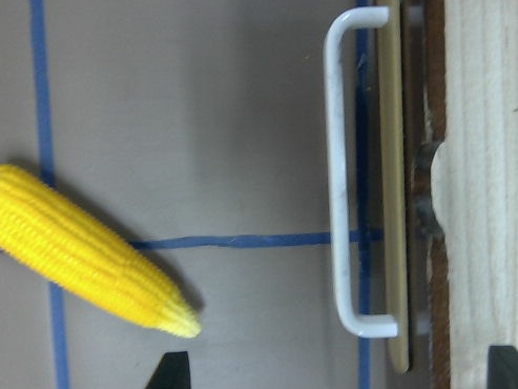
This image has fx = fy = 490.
Query: A speaker who always confuses left and right asks for 'the left one' of the white handle located at (376, 325) and the corn located at (11, 208) in this picture. Which do they actually want, the corn located at (11, 208) or the white handle located at (376, 325)?
Result: The white handle.
Query: The corn located at (11, 208) would fall on which page of a book spread, right or left, if the image is printed mirrored?
Result: Right.
